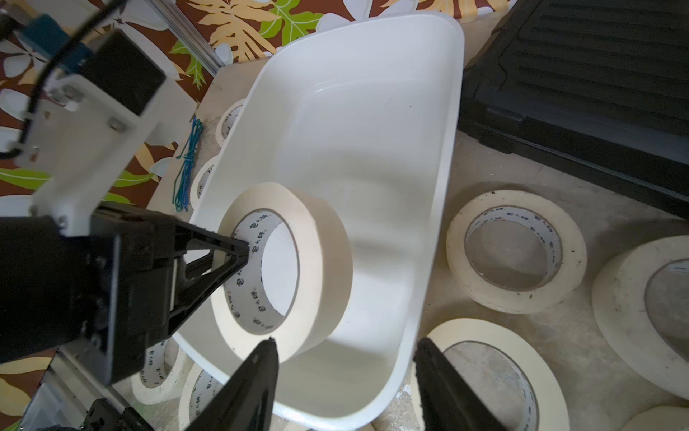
> Going by the picture, should the roll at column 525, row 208 be shifted right or left to make it more off-centre?
right
> Suppose two grippers wait at opposite side edges of the image. Which one, right or left, has the shorter reach to the art tape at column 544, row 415?
right
